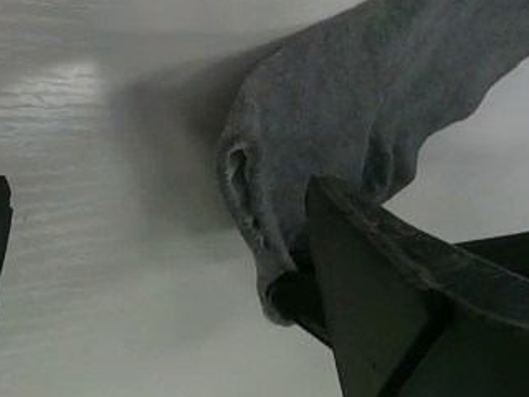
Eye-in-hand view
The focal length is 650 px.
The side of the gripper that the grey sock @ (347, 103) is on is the right.
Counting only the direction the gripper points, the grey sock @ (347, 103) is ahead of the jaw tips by 5.9 cm.
